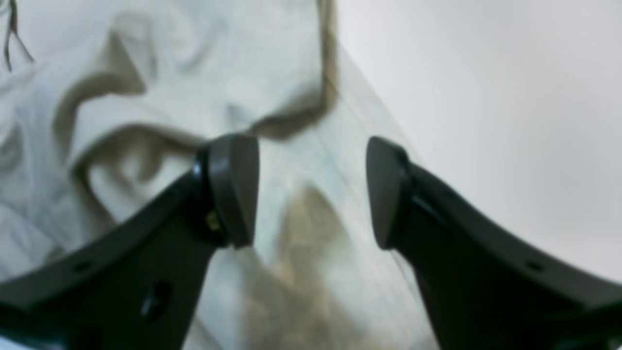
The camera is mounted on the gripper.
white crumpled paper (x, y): Not found
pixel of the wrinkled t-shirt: column 146, row 97
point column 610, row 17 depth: 121 millimeters
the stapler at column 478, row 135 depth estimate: Not visible
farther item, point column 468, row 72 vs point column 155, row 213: Point column 468, row 72
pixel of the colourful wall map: No colourful wall map in this image
